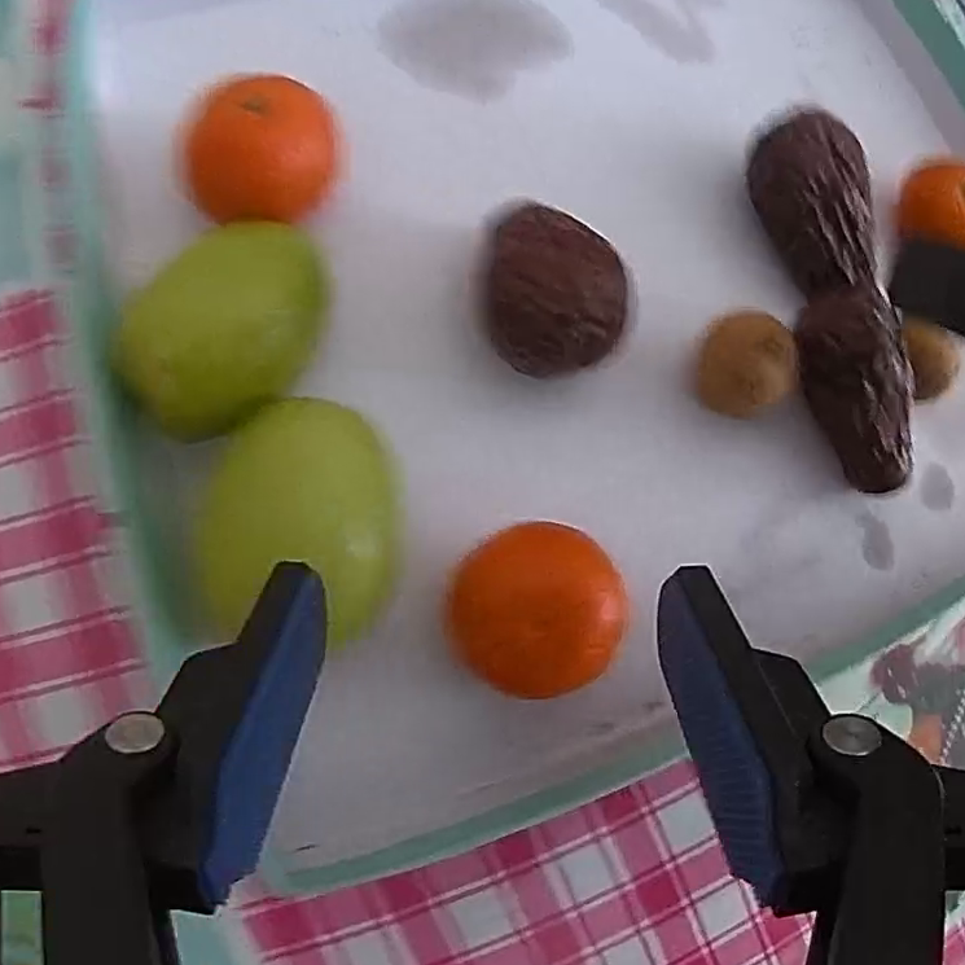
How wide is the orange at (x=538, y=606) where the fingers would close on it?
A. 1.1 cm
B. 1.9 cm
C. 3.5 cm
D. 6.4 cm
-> C.
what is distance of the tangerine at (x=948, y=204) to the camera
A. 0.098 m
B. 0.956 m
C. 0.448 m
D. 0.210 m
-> D.
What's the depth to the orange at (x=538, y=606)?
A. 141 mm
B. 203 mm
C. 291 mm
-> A.
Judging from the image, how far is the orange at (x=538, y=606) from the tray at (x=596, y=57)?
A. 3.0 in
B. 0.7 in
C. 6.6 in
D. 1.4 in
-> C.
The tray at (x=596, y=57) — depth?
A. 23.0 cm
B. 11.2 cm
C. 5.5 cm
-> A.
